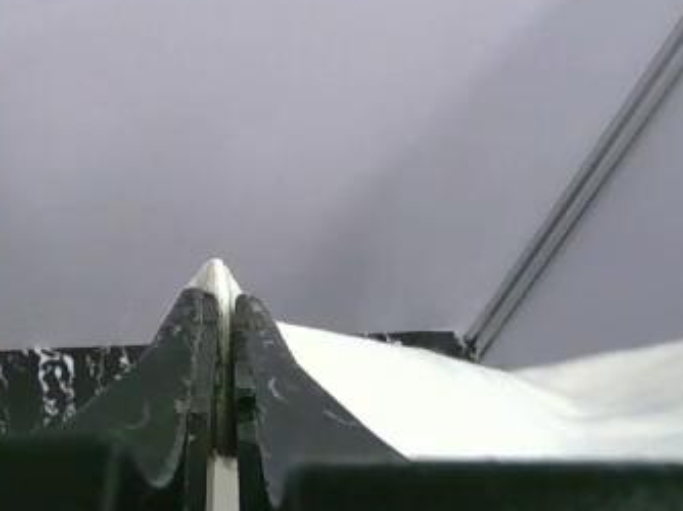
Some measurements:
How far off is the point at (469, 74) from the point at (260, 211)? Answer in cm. 26.1 centimetres.
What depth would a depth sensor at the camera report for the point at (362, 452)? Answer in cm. 7.9 centimetres.
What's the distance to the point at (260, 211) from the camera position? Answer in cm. 84.6 centimetres.
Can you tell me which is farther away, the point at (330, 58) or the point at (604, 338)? The point at (604, 338).
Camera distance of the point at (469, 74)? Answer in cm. 84.3 centimetres.
